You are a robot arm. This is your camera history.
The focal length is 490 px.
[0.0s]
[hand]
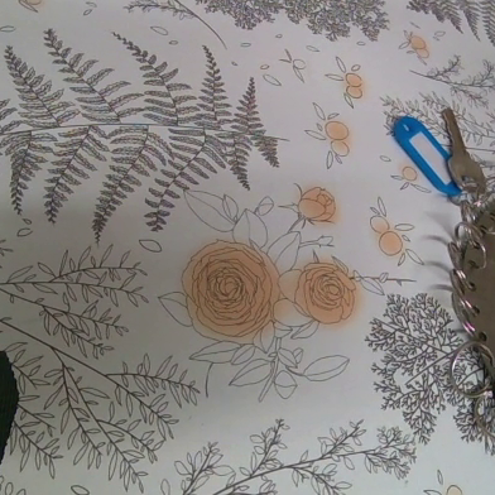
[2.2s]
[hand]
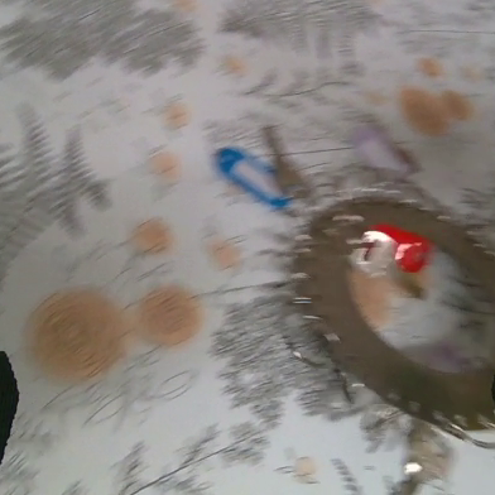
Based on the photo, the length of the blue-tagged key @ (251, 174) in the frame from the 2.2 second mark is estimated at 2.0 in.
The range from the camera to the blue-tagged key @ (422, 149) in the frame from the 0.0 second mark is 10.1 in.
